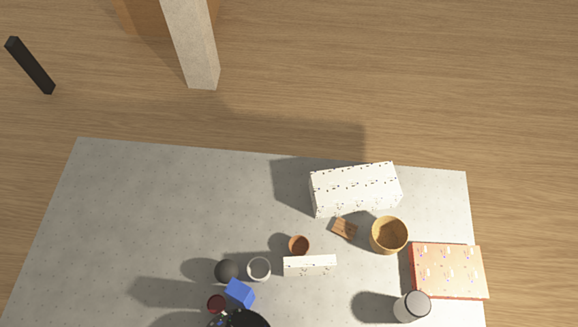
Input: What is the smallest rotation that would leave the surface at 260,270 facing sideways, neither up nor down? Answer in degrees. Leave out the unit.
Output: 90
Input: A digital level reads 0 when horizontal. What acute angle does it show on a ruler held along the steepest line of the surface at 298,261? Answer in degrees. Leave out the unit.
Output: 0
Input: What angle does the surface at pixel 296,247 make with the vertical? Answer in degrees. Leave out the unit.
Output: 89
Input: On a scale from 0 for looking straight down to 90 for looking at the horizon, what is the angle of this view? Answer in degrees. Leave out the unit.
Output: 29
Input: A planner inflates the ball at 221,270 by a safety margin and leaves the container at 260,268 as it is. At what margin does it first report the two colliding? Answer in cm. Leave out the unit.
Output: 2.5
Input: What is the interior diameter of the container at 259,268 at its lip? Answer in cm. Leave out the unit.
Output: 5.7
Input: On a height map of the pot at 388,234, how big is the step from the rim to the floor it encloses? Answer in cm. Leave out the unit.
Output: 7.6
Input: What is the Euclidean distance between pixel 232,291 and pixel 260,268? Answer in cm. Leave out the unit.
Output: 16.4
